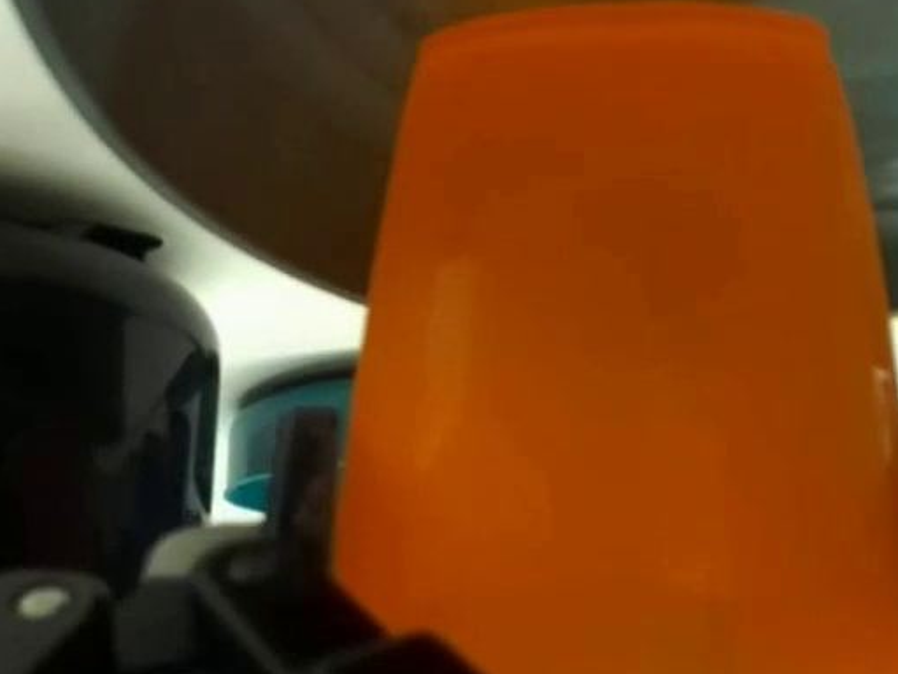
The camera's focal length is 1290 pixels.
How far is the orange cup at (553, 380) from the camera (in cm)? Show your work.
Physical size ~ 6.0 cm
Opposite edges: (356, 380), (893, 380)
Apparent size = 893 - 356 = 537 px
Distance = focal length * physical size / apparent size = 1290 * 6.0 / 537 = 14.4 cm
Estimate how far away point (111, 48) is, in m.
0.131
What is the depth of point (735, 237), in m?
0.141
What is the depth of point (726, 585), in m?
0.131
